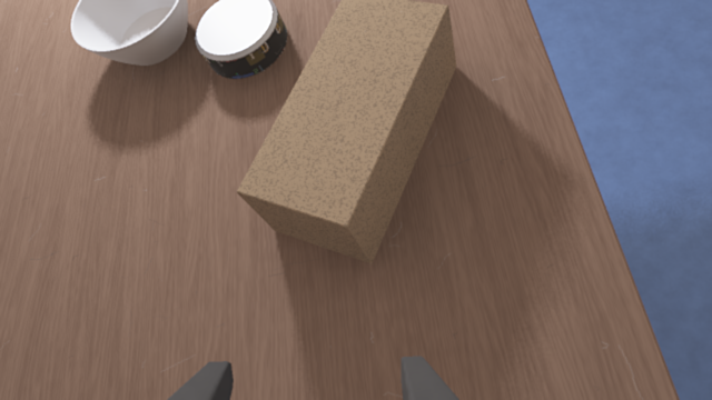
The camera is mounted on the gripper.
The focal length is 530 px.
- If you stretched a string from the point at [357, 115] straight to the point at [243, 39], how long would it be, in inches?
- 7.1 in
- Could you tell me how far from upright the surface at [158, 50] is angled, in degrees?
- 29°
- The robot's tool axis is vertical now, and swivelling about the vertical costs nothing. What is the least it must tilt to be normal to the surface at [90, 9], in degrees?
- 70°
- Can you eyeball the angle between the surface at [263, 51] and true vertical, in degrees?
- 1°
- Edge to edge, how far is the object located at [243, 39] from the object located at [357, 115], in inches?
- 3.2 in
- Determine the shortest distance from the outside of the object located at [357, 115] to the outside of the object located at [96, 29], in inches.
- 7.1 in
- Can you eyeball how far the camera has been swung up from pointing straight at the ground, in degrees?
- 30°
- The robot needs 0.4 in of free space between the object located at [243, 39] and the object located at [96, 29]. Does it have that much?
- yes
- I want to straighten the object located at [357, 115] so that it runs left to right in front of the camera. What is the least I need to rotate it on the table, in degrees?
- 66°
